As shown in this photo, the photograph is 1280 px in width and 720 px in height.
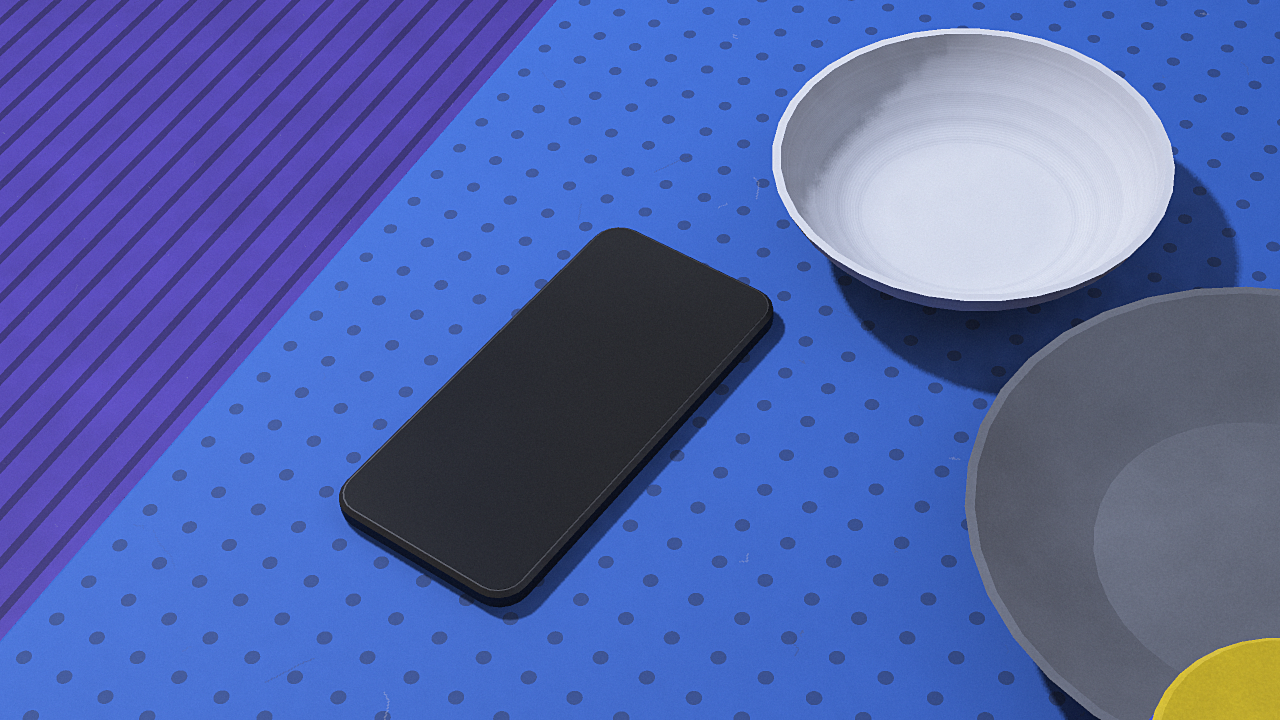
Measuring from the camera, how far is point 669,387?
2.281ft

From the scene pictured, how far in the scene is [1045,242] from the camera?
29.00 inches

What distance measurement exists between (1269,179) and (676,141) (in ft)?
0.709

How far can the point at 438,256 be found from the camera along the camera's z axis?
0.753 metres

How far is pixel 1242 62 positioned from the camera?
80.0cm

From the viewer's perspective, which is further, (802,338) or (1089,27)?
(1089,27)

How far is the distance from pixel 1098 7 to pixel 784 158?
17.3cm

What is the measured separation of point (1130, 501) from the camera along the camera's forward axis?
0.659m

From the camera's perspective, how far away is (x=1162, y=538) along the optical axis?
0.649 metres

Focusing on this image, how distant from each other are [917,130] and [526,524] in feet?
0.737

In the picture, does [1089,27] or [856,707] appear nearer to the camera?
[856,707]

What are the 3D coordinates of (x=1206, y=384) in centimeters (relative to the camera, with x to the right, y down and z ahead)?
(18.4, 0.8, 68.3)

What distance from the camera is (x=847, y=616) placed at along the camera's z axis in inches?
25.24

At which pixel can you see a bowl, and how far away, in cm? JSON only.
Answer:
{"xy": [972, 168], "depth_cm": 76.3}

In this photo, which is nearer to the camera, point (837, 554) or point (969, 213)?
point (837, 554)

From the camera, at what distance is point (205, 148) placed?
1.719 meters

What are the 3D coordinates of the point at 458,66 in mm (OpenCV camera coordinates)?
(-153, -248, 1771)

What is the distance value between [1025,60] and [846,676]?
26.2 centimetres
